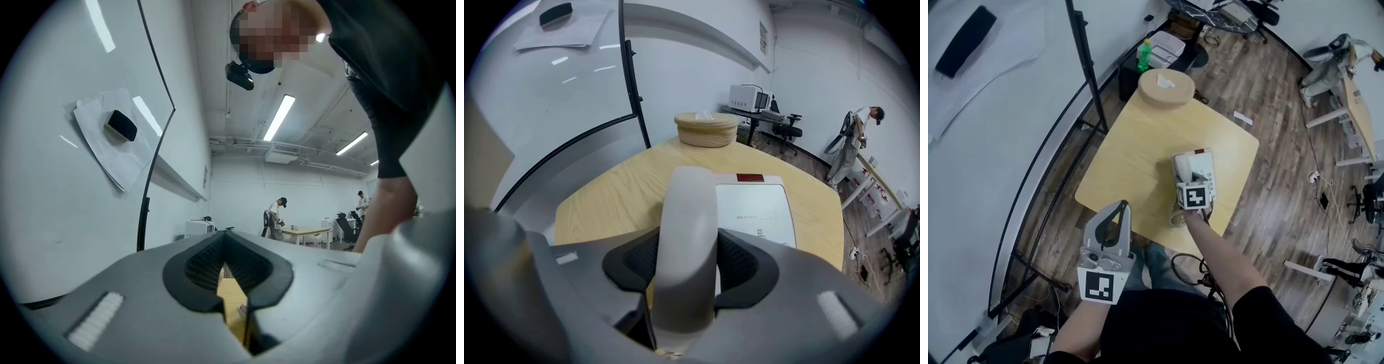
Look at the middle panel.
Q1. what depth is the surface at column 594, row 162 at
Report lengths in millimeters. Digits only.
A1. 558

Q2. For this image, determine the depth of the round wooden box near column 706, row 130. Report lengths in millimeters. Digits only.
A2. 298

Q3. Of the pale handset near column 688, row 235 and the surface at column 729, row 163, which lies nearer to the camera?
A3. pale handset near column 688, row 235

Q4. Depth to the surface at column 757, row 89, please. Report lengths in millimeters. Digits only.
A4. 706

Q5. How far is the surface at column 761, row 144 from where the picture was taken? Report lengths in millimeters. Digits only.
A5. 1911

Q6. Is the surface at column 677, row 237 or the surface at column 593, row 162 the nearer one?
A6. surface at column 677, row 237

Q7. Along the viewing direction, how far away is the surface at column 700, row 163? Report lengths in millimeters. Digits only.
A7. 283

